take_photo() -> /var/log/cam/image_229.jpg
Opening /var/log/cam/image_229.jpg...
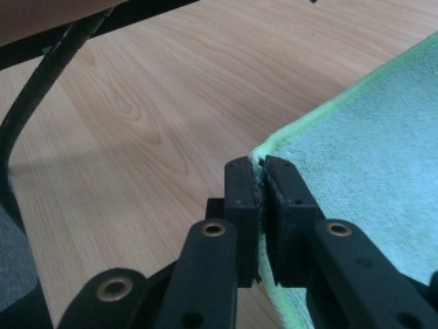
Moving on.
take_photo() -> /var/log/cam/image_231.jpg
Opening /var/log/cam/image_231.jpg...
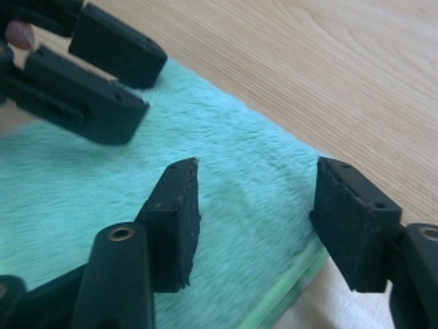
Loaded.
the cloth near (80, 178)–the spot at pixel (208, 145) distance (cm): 5.0
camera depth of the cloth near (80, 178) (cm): 11.4
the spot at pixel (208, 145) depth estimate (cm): 12.1
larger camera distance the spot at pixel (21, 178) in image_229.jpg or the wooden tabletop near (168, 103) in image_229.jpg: wooden tabletop near (168, 103) in image_229.jpg
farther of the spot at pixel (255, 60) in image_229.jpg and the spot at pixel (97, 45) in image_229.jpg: spot at pixel (97, 45) in image_229.jpg
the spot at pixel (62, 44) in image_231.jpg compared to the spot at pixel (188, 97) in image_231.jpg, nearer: spot at pixel (188, 97) in image_231.jpg
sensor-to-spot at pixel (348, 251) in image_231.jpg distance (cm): 7.3
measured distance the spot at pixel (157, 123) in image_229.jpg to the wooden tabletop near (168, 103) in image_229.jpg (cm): 2.7
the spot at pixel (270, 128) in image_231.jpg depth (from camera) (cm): 12.7
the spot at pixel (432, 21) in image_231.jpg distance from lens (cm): 18.7
